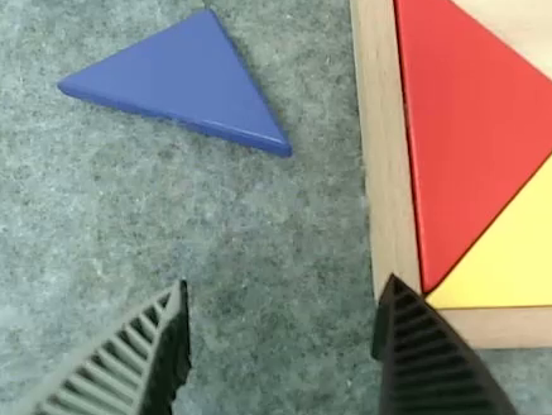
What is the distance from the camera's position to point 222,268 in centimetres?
12.1

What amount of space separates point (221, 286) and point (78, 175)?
4.0 centimetres

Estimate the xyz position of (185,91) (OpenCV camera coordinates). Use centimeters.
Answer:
(-2.0, -2.6, 12.7)

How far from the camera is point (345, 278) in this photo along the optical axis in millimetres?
121

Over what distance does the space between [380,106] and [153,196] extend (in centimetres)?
5.4

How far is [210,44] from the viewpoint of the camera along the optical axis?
0.130 meters

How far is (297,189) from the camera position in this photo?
127mm

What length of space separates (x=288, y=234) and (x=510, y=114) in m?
0.057

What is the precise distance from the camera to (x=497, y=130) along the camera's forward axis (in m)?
0.131

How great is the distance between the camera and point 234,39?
0.137 metres

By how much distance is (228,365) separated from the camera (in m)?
0.115

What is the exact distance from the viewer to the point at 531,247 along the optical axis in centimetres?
12.6

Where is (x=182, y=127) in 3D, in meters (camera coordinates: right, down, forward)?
(-0.021, -0.018, 0.129)

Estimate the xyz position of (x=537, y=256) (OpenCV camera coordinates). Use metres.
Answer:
(0.055, 0.010, 0.126)

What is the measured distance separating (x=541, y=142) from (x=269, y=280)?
0.068m

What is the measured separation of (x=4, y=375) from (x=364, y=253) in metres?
0.078

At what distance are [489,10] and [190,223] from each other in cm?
8.8

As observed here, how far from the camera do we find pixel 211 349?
11.7 centimetres
